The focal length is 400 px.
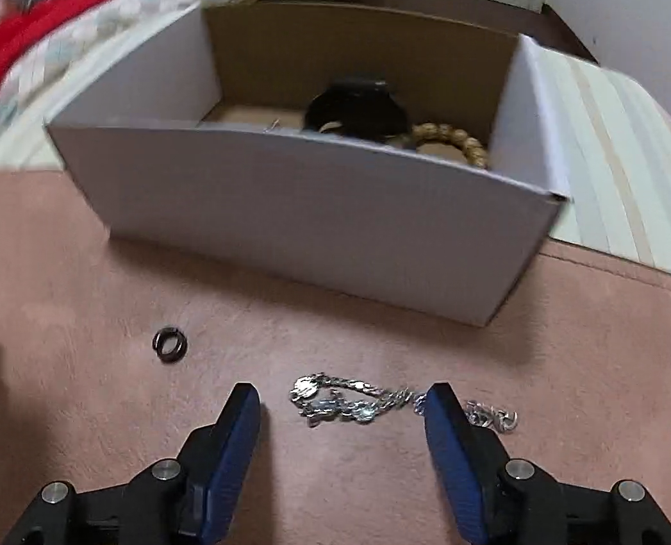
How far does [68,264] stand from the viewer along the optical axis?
16.6cm

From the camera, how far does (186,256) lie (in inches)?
6.50

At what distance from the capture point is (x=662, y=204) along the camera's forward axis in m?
0.19

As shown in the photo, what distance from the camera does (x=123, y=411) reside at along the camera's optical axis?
0.13 m

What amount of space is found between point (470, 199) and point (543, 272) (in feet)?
0.29

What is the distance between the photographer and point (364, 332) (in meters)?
0.14

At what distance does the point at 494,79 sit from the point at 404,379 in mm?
153

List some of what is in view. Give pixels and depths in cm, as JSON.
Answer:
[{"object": "table", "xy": [631, 318], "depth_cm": 14.4}]

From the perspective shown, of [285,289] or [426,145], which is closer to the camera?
[285,289]

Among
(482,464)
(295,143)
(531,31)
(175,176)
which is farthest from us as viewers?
(531,31)

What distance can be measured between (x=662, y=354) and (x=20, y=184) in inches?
15.46

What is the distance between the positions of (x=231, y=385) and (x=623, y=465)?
154 millimetres

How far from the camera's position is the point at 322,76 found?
203 millimetres

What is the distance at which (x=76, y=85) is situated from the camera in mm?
286

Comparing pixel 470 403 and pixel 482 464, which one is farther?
pixel 470 403

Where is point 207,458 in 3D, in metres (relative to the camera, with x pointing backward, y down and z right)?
(-0.076, 0.040, -0.028)

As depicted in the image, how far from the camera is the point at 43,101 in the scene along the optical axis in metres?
0.28

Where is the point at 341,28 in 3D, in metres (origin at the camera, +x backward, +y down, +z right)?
(-0.177, -0.126, 0.002)
